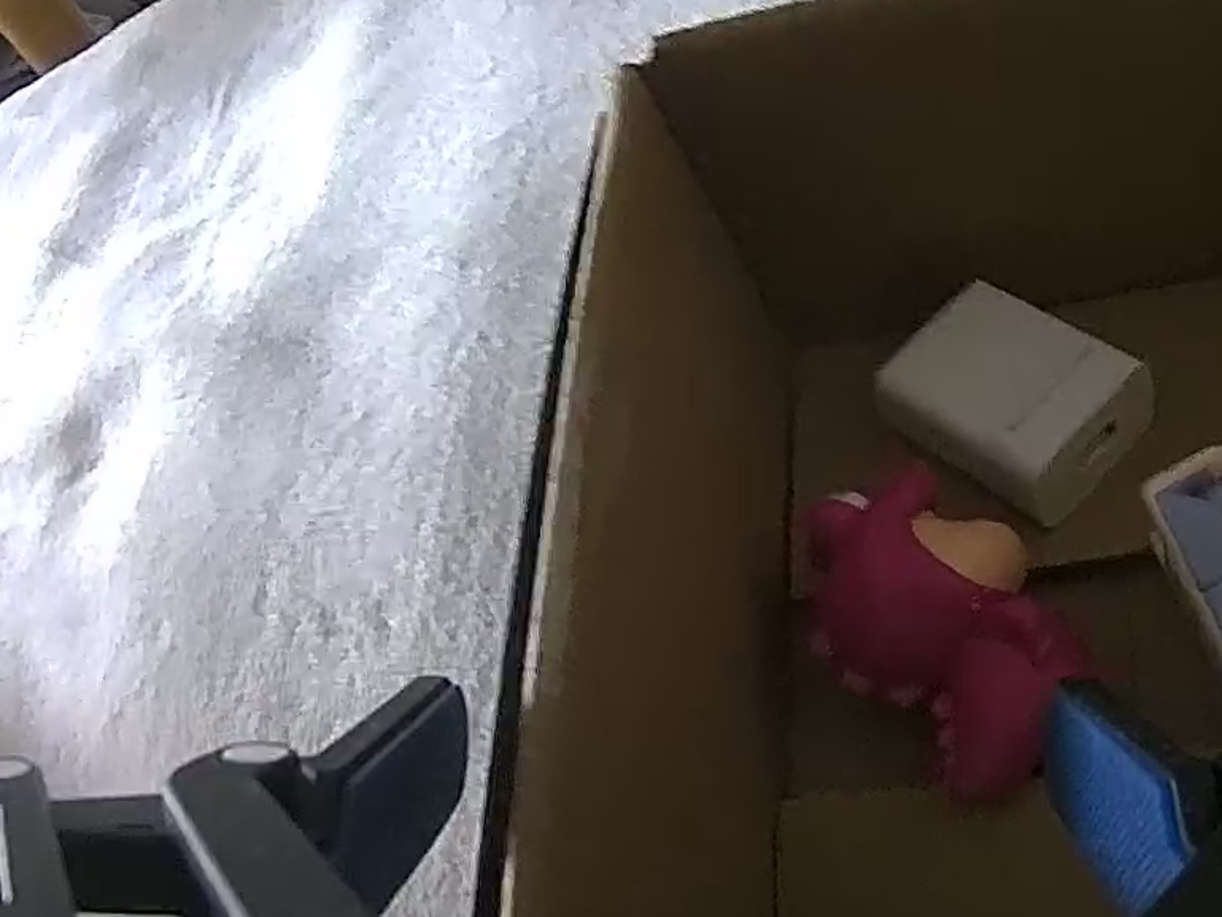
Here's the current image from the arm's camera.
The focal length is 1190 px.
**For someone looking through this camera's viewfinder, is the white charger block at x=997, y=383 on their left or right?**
right

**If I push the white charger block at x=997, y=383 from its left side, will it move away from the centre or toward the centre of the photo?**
away from the centre

